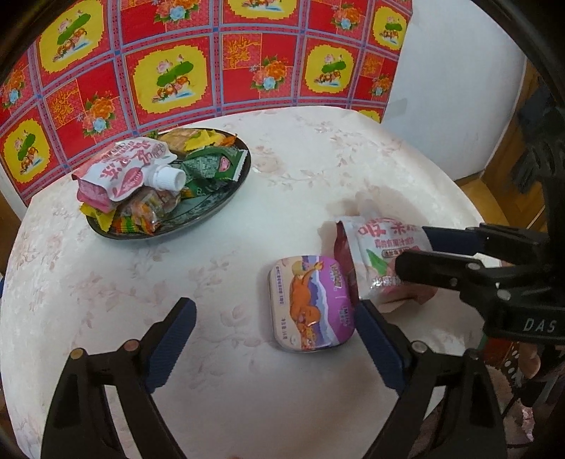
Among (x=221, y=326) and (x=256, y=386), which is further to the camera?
(x=221, y=326)

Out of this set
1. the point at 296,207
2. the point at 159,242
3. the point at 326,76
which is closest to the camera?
the point at 159,242

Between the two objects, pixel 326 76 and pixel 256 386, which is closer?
pixel 256 386

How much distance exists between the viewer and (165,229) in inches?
5.74

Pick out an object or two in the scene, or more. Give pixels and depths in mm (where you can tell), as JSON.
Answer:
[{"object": "red flowered cloth", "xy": [212, 64], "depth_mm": 241}, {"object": "tin", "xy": [313, 304], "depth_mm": 116}, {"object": "dark oval tray", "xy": [244, 170]}]

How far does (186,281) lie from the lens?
13.8 cm

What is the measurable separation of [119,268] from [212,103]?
0.298 m

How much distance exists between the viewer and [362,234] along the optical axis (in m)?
0.131

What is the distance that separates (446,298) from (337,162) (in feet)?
0.597

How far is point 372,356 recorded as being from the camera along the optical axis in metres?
0.083

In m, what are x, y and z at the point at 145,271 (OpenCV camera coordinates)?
(-0.094, 0.023, 0.139)

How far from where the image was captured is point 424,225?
0.591 ft

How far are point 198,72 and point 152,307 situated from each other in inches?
12.91

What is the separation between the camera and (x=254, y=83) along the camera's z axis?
29.7 cm

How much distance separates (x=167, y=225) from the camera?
0.154 m

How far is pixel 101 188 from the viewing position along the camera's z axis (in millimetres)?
111

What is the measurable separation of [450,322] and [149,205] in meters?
0.243

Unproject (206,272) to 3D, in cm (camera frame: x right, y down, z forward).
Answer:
(-4.6, 2.2, 14.3)
